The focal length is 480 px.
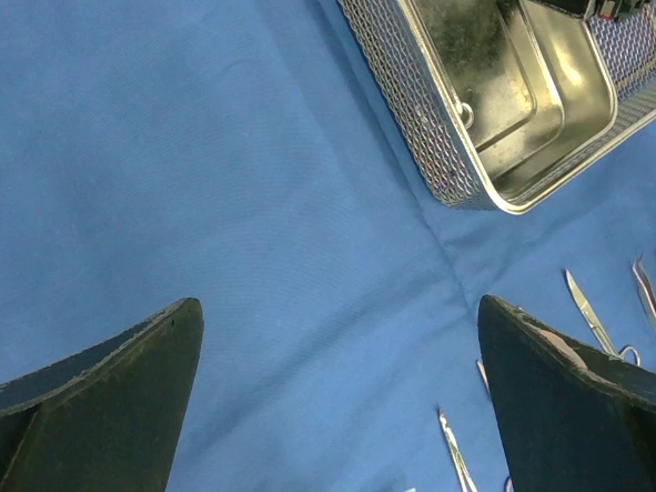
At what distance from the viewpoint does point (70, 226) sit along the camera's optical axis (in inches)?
10.32

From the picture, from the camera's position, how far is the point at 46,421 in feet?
0.23

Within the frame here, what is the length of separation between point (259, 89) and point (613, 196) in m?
0.33

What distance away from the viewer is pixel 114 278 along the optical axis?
0.886 feet

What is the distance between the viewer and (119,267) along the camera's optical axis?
0.27 m

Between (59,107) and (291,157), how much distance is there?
0.433 ft

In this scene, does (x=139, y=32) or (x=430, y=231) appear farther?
(x=430, y=231)

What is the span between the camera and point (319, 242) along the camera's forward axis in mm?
317

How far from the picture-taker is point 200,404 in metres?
0.29

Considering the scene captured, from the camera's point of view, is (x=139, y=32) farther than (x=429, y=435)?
No

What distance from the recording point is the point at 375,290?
1.091ft

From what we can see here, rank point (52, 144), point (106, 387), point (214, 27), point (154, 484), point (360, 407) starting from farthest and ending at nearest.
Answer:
1. point (360, 407)
2. point (214, 27)
3. point (52, 144)
4. point (154, 484)
5. point (106, 387)

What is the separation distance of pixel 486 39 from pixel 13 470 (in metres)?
0.40

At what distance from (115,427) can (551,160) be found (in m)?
0.35

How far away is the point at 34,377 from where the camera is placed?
3.51 inches

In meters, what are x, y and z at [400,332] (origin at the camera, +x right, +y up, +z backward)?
(0.051, -0.061, -0.339)

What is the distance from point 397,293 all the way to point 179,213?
0.16 meters

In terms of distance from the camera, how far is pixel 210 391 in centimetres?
28.8

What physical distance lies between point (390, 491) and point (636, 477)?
0.30 metres

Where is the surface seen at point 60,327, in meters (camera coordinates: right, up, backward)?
(-0.143, -0.043, -0.259)

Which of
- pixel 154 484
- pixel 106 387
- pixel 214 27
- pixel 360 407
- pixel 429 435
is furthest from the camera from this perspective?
pixel 429 435

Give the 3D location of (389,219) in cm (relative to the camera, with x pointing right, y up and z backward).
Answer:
(4.3, 1.9, -33.8)

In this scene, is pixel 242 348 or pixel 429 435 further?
pixel 429 435
